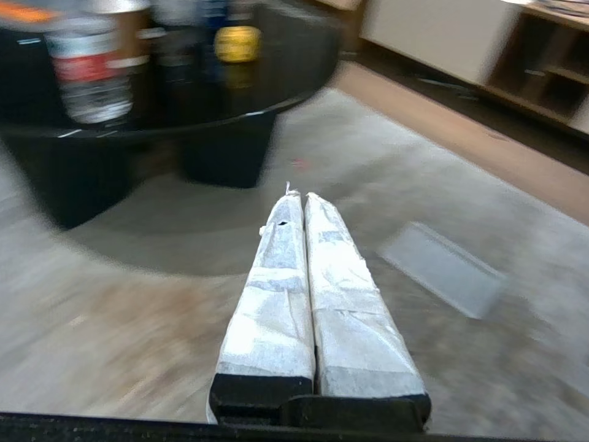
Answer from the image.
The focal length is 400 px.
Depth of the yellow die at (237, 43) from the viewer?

69.9 cm

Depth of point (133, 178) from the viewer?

109.6 cm

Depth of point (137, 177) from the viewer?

110.9 cm

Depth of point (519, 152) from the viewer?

151.3 cm

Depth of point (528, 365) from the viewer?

85.6 cm

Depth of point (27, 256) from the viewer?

86.2 cm

